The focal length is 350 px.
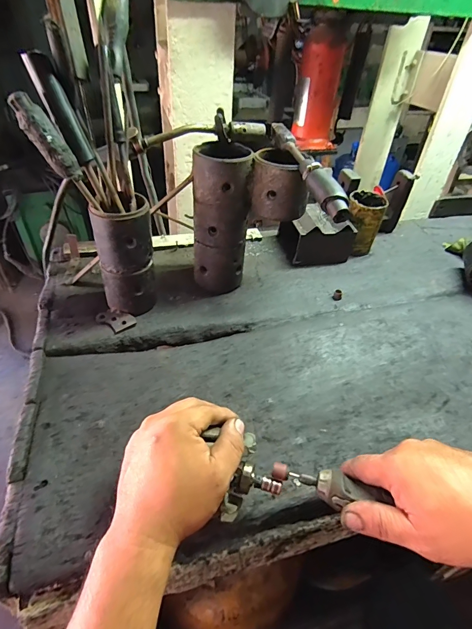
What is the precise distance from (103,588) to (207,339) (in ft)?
1.201

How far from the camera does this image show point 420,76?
41.28 inches

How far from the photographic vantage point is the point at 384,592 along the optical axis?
0.683 meters

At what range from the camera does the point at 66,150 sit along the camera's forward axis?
1.392ft

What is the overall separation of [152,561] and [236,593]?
1.368ft

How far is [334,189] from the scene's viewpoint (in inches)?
15.64

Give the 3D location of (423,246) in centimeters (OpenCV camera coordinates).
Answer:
(43.7, -15.8, 81.8)

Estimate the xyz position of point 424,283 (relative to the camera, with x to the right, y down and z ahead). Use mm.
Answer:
(377, -62, 701)

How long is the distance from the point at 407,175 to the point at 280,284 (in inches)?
15.17

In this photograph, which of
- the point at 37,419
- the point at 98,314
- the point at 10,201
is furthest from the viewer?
the point at 10,201

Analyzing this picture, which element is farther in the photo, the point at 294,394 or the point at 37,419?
the point at 294,394

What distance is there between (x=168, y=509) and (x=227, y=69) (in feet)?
2.495

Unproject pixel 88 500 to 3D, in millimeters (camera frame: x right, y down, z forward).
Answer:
(-156, 197, 372)

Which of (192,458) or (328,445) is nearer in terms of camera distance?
(192,458)

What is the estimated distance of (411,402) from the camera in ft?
1.602

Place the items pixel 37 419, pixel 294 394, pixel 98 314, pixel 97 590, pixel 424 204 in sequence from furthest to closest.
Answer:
1. pixel 424 204
2. pixel 98 314
3. pixel 294 394
4. pixel 37 419
5. pixel 97 590

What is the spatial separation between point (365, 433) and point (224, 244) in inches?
13.58

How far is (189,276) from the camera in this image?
2.153 ft

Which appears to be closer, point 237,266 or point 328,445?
point 328,445

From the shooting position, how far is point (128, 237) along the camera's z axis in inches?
19.04

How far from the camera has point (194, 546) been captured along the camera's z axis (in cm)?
36.0

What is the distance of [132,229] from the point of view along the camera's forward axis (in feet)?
1.570

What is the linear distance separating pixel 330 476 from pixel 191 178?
442 mm
